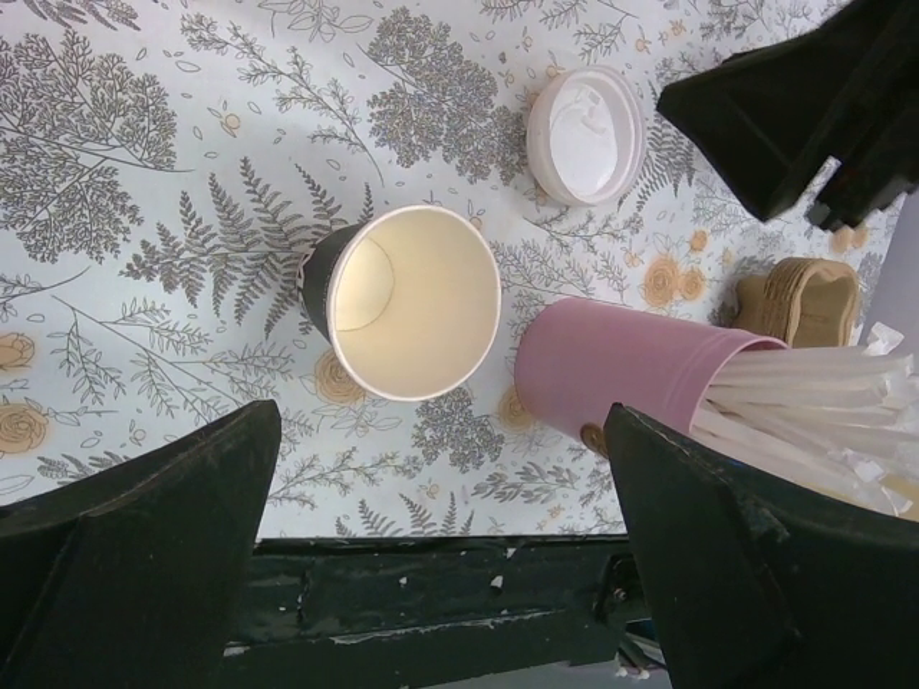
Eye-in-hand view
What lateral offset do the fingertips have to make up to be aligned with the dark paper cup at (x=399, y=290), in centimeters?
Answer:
Around 3.0cm to the left.
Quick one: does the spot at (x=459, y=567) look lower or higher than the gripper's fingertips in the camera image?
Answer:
In the camera image, the spot at (x=459, y=567) appears lower than the gripper's fingertips.
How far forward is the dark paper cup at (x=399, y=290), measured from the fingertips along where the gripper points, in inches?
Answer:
Close to 6.8in.
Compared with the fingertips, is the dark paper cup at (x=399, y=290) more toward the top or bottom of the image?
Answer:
The dark paper cup at (x=399, y=290) is closer to the top edge than the fingertips.
